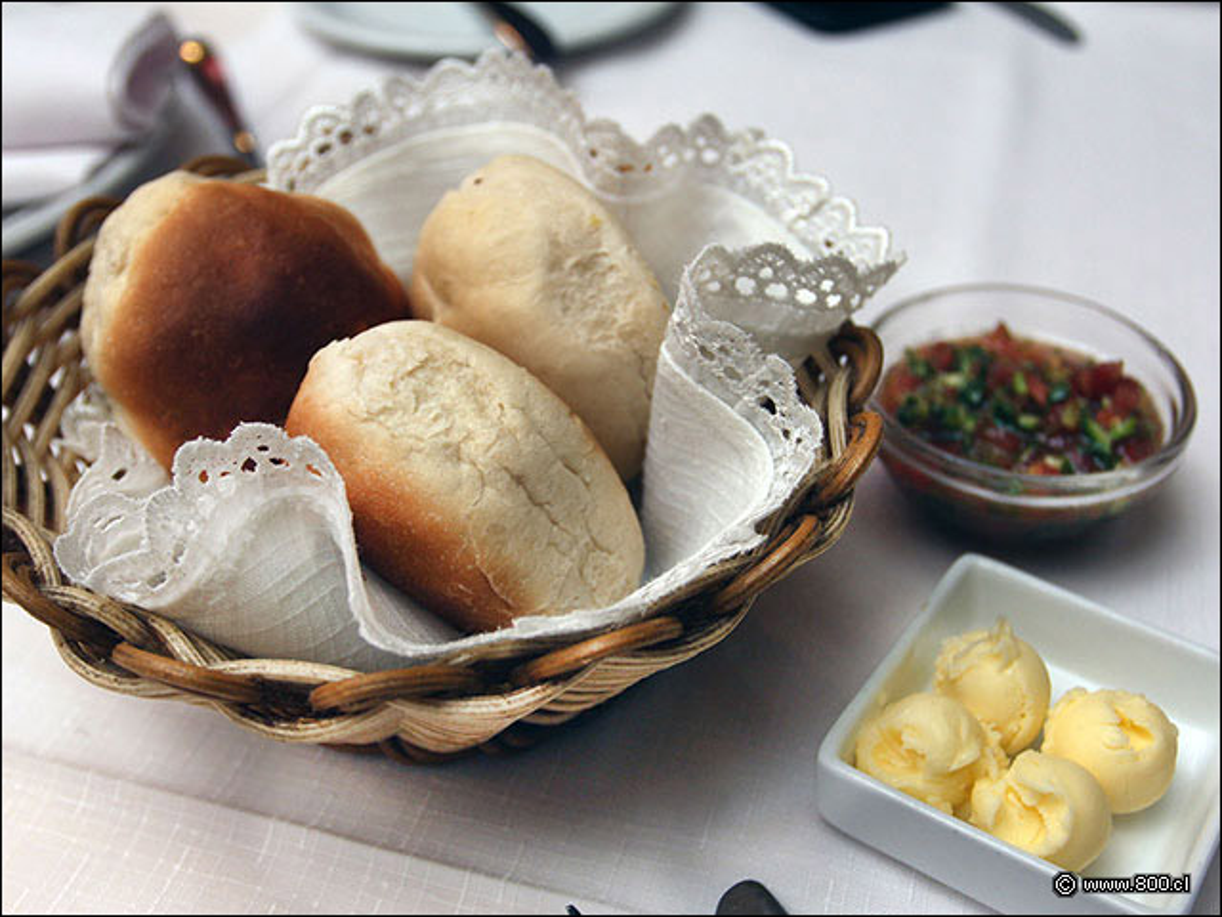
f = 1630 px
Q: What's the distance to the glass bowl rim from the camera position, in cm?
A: around 45.3 cm
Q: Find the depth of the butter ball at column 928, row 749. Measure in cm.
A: around 39.3 cm
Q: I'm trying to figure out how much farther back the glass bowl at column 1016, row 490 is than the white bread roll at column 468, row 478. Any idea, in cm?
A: around 7.0 cm
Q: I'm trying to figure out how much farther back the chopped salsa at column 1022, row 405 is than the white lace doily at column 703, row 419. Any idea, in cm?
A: around 8.0 cm
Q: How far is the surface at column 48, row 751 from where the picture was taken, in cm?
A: around 44.1 cm
